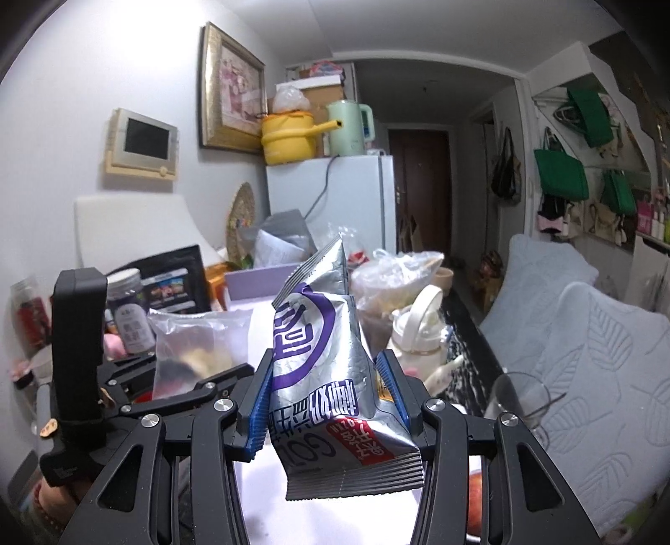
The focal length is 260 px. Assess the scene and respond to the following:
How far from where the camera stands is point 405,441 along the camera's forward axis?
0.202 ft

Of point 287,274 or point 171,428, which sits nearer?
point 171,428

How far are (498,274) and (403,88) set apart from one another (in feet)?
6.255

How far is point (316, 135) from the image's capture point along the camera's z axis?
85.2 cm

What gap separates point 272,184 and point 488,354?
3.092ft

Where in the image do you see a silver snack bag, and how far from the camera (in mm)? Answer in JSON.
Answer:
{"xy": [331, 377], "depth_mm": 83}

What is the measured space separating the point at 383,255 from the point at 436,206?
3427mm

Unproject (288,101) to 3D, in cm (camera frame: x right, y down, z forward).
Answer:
(-15.3, -68.2, 76.9)

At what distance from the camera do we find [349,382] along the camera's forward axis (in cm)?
8.0

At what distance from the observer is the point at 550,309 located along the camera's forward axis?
0.513 meters

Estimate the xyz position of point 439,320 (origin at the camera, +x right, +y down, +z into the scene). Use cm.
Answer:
(15.3, 4.8, 33.4)

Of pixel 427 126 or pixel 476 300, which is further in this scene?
pixel 427 126

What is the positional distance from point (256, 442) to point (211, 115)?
0.845 m

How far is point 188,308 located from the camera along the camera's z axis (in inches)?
14.85

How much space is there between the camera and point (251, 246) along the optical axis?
2.086 feet

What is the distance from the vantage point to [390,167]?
88.2 centimetres

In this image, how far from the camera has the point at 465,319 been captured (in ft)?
2.010

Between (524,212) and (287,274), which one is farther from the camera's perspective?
(524,212)
